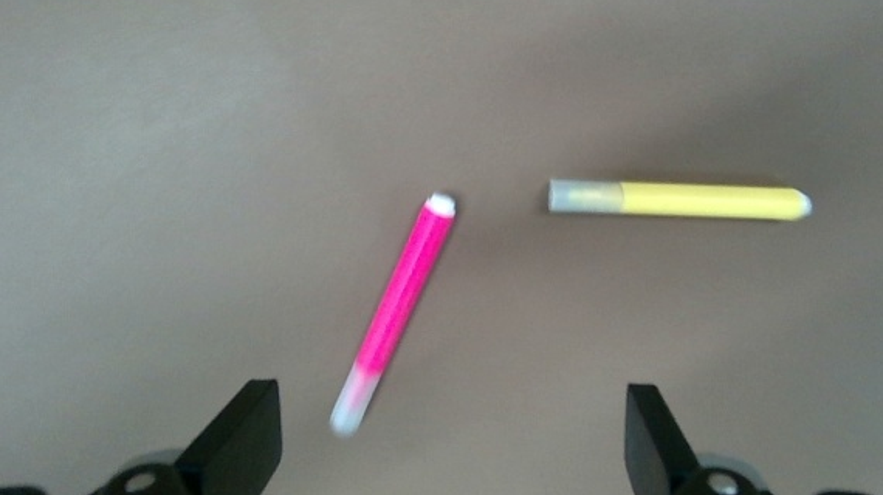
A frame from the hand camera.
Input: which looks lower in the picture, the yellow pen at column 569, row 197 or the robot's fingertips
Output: the robot's fingertips
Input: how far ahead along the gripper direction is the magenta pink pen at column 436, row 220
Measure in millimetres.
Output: 131
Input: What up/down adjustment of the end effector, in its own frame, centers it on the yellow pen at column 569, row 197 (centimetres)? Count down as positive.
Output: -3.6
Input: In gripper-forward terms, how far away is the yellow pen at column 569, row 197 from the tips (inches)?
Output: 5.3
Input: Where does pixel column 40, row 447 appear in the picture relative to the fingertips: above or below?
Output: below
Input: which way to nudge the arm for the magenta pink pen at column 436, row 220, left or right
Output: left
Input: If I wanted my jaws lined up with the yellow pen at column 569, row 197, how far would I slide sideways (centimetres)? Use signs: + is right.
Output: 4.6
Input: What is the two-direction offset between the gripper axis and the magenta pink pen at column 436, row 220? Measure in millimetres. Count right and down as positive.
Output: [-19, -25]
